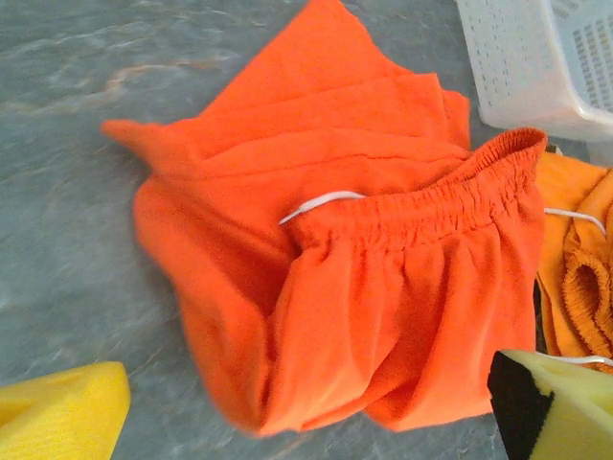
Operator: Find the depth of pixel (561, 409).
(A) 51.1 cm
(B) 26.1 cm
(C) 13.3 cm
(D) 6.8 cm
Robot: D
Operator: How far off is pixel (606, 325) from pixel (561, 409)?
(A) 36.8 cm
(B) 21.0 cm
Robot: A
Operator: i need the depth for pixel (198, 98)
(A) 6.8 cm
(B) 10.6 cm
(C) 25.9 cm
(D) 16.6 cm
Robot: C
